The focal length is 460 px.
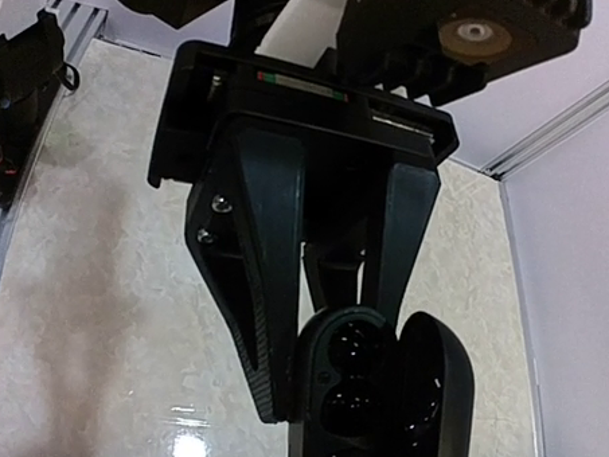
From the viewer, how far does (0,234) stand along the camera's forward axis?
385 mm

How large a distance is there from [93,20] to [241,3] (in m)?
0.477

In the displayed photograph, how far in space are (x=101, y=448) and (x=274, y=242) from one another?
1.136 ft

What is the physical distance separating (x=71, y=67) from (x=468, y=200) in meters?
0.619

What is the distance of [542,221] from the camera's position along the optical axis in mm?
714

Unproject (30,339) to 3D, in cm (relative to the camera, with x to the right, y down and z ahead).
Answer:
(-25.3, 9.5, 36.1)

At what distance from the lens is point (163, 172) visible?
0.523 ft

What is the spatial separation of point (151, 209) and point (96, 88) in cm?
17.6

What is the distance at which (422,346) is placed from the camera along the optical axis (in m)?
0.101

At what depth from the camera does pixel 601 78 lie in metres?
0.603

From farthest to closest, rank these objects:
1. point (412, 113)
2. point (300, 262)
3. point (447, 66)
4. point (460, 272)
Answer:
point (460, 272), point (412, 113), point (300, 262), point (447, 66)

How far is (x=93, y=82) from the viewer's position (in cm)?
50.1

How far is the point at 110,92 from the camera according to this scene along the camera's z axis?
0.507 meters

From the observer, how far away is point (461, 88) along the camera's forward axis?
4.03 inches

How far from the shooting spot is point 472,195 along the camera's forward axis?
73.4 cm

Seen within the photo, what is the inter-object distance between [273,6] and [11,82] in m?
0.285

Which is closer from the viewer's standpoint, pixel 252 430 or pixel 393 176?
pixel 393 176

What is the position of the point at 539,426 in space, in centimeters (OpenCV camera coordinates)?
(35.5, 30.2, 58.9)

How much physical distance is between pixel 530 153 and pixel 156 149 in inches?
30.39

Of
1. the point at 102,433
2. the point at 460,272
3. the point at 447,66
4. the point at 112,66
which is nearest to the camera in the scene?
the point at 447,66

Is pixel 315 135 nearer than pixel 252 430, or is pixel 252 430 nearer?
pixel 315 135

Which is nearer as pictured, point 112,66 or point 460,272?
point 112,66

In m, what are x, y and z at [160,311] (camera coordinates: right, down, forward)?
(-0.142, 0.079, 0.431)
